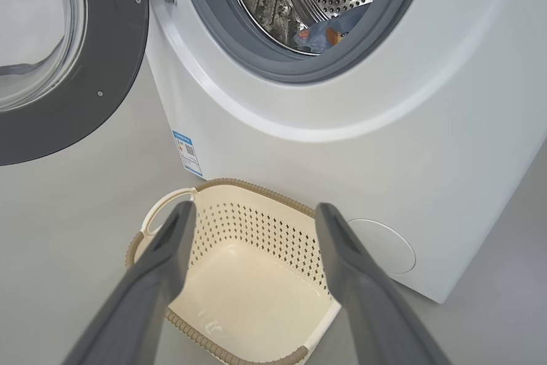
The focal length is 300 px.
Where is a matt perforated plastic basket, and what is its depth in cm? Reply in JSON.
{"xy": [255, 308], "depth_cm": 44.7}
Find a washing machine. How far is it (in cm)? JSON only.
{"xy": [367, 61], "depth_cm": 30.9}
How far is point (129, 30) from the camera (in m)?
0.43
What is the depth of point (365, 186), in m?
0.37
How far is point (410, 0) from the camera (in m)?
0.26
